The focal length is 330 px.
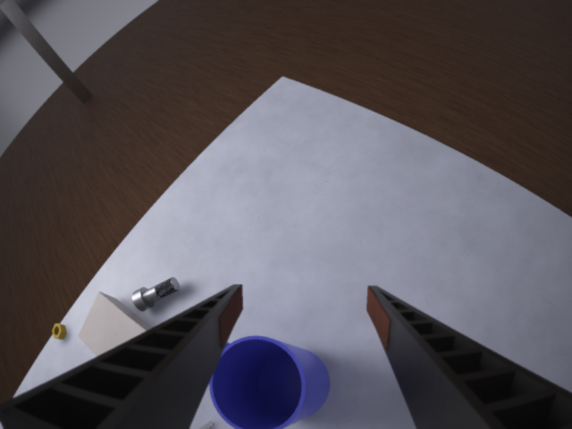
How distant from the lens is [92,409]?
4.7 cm

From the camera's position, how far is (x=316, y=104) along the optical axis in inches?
20.17

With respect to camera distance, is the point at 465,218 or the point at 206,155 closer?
the point at 465,218

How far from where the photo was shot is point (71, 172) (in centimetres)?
225.3

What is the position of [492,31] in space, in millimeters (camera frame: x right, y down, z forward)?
(1390, -1258, 1678)

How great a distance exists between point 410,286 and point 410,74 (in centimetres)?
169.3

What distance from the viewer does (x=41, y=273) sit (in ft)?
6.030

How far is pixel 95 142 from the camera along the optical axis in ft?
7.610

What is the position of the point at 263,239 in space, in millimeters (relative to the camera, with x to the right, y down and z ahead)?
(-30, 32, 424)

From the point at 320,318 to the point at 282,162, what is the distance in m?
0.232

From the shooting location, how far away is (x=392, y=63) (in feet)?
5.727

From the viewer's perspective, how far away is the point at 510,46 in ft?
5.157

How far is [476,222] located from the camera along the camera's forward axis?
348mm

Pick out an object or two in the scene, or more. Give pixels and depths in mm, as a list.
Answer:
- mug (267, 383): 331 mm
- nut (59, 332): 440 mm
- bolt (154, 294): 406 mm
- box (110, 324): 386 mm

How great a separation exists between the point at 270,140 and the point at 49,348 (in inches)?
21.17

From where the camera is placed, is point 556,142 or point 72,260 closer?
point 556,142

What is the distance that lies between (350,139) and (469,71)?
1630mm

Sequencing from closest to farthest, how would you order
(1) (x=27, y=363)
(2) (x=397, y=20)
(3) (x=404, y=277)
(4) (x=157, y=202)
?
(3) (x=404, y=277) → (4) (x=157, y=202) → (1) (x=27, y=363) → (2) (x=397, y=20)
